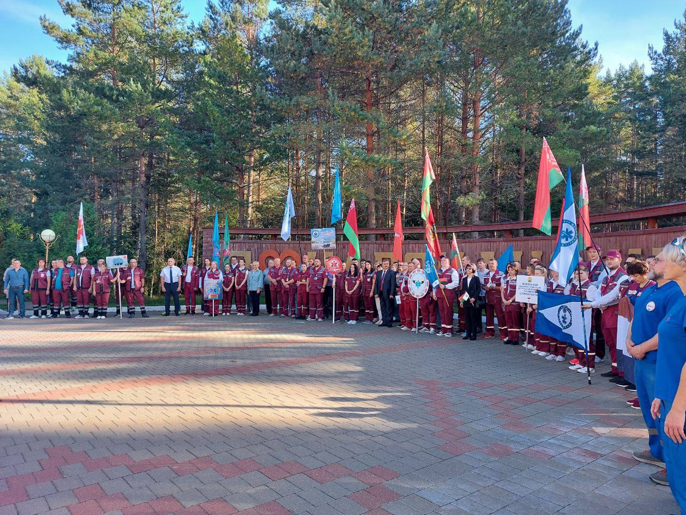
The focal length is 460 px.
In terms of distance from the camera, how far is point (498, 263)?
52.2 ft

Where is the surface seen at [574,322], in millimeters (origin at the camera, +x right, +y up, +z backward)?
(4375, -1222, -8625)

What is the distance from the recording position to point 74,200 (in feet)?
110

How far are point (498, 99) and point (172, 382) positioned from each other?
20737mm

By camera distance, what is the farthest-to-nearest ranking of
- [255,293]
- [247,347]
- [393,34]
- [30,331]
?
[393,34]
[255,293]
[30,331]
[247,347]

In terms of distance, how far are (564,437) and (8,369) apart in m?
9.36

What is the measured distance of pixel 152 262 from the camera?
90.2 feet

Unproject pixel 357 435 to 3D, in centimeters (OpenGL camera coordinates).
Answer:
(17, -206, -529)

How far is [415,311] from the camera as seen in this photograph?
13.9 m

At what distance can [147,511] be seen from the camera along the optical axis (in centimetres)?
362

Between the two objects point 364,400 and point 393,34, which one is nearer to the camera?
point 364,400

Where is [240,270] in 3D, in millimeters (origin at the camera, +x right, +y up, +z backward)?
(-4017, -514, -17844)

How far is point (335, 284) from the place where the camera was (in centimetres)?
1603

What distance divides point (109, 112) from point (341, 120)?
14088 millimetres

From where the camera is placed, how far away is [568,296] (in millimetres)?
8820

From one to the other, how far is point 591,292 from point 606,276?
40cm

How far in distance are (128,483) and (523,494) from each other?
3478mm

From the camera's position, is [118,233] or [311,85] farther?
[118,233]

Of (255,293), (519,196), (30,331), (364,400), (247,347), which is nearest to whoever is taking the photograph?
(364,400)

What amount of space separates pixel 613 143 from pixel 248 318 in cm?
2276

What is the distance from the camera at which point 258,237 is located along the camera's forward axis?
2766 cm

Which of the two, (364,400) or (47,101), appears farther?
(47,101)

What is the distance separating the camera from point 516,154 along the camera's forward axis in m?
25.5
